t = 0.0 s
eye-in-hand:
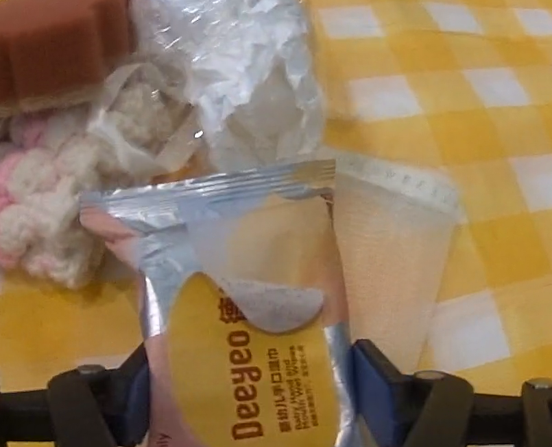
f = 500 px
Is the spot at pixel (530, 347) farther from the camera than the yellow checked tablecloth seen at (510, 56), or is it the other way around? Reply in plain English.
I think the yellow checked tablecloth seen at (510, 56).
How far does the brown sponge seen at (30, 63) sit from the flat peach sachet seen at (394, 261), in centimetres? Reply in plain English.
14.3 centimetres or so.
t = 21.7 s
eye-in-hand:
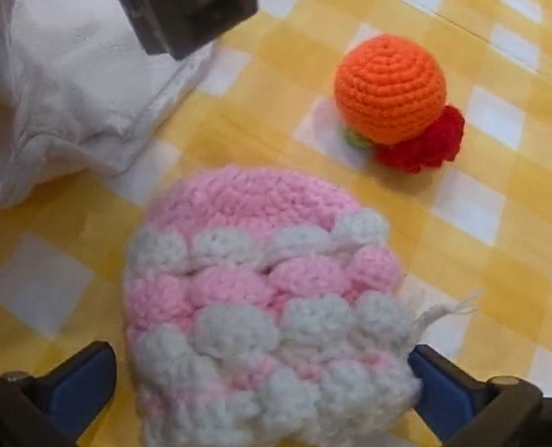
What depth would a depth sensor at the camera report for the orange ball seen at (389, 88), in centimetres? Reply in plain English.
It's roughly 17.1 centimetres from the lens.
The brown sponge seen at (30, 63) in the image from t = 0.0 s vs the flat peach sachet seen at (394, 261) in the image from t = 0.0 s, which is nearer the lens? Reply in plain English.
The closer one is the brown sponge.
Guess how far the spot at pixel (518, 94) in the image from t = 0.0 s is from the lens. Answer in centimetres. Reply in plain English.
It's roughly 23.7 centimetres from the lens.
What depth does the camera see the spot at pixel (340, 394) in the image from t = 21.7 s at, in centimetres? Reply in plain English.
The camera is 10.8 centimetres from the spot at pixel (340, 394) in the image from t = 21.7 s.
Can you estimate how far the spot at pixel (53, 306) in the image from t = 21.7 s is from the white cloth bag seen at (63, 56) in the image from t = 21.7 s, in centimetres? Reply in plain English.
Estimated: 10.2 centimetres.
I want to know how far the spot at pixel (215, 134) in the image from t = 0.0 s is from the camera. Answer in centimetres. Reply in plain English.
Looks like 15.7 centimetres.
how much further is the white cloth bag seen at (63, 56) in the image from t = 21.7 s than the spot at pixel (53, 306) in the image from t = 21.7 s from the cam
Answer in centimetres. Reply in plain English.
Around 3.4 centimetres deeper.
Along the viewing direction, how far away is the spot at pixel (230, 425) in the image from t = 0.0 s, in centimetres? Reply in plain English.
The depth is 10.4 centimetres.
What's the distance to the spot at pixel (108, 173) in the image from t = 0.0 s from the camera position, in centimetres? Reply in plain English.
It's about 16.9 centimetres away.
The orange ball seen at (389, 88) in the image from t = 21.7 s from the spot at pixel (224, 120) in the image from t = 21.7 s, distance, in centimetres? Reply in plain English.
About 6.5 centimetres.
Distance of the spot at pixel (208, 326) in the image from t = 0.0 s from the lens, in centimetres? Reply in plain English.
Close to 10.8 centimetres.
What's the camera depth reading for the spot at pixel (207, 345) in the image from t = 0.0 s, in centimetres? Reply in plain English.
Approximately 10.7 centimetres.
